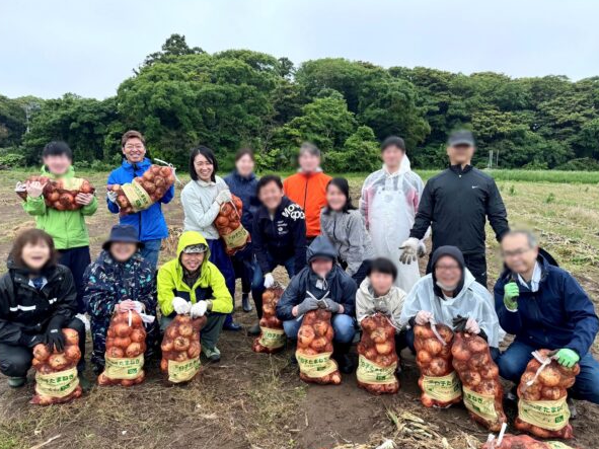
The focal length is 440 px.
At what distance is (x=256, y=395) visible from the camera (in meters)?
3.64

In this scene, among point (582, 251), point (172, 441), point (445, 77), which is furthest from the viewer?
point (445, 77)

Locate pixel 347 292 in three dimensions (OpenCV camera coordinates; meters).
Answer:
(0.43, 0.61, 3.99)

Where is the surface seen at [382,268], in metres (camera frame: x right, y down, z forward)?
(0.68, 0.35, 3.60)

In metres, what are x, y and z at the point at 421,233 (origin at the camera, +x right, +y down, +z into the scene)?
(1.10, 0.08, 3.99)

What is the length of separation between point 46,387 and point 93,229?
7.69 meters

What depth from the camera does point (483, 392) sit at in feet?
10.4

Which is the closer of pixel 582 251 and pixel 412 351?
pixel 412 351

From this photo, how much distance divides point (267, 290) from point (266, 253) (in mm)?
376

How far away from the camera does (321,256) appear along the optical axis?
3.79m

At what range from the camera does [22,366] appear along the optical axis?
3.53 metres

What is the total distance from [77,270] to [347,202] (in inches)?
107

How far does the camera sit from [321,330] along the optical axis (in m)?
3.75

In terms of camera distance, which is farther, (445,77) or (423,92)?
(445,77)

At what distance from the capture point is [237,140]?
22734mm

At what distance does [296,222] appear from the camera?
4309mm

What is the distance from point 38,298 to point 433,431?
10.4 feet

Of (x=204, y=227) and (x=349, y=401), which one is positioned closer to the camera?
(x=349, y=401)

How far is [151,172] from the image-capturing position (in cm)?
431

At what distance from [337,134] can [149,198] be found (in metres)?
15.6

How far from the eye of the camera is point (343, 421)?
10.8 feet

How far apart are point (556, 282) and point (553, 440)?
1093mm

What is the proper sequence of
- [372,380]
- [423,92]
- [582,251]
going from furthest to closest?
[423,92]
[582,251]
[372,380]
